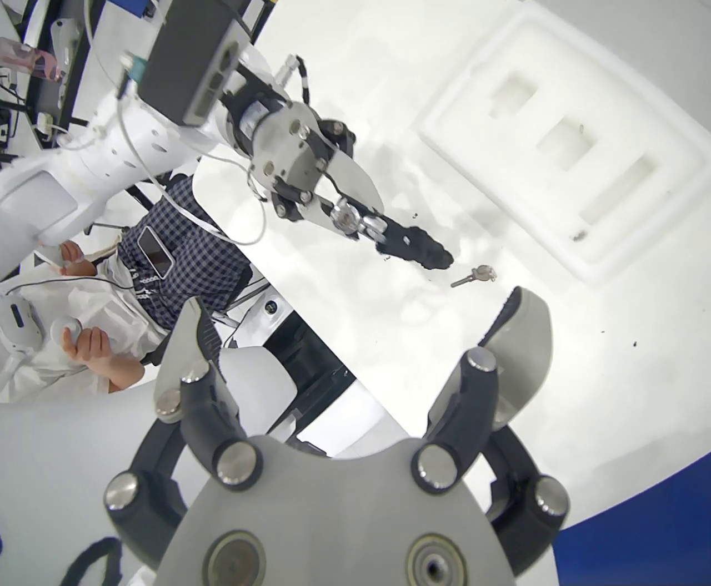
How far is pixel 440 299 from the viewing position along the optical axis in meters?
0.427

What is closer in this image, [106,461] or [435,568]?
[435,568]

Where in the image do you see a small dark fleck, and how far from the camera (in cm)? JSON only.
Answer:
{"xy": [580, 236], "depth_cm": 31.2}

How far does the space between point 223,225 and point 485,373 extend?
63.8 centimetres

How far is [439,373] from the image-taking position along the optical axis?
444 millimetres

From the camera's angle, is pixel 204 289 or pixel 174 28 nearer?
pixel 174 28

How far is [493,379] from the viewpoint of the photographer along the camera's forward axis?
0.255ft

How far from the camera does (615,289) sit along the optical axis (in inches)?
12.88

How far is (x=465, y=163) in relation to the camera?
1.145 ft

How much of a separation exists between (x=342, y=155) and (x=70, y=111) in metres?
0.984

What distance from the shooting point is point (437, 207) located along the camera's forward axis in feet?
1.335

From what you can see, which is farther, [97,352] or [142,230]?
[142,230]

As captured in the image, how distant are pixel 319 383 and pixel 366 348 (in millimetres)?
492

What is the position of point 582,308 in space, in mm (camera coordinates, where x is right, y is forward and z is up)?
(325, 346, -35)

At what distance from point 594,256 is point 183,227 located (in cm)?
91.2

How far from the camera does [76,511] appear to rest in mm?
200

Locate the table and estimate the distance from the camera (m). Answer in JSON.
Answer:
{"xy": [610, 360], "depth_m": 0.339}

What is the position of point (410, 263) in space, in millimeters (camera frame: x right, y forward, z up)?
(104, 438, 32)

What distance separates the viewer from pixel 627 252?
0.290 metres
